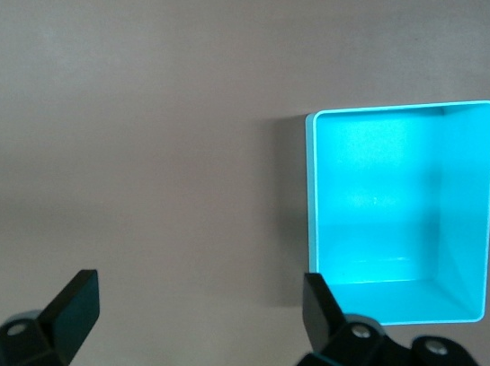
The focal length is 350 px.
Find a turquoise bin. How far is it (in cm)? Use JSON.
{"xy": [399, 175], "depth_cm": 56.4}
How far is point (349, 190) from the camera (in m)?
0.569
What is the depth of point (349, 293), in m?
0.563
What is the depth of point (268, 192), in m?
0.574
